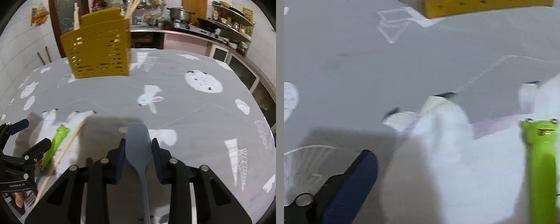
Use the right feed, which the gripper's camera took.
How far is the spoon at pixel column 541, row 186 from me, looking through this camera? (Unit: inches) around 4.4 inches
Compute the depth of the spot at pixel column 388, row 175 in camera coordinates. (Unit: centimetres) around 14.1 centimetres
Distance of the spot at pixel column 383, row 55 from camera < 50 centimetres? yes
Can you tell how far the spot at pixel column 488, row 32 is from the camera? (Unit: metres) around 0.202 metres
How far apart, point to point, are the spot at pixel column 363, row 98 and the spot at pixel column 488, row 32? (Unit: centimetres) around 12.7 centimetres
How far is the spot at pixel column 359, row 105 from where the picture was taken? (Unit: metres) around 0.176 metres
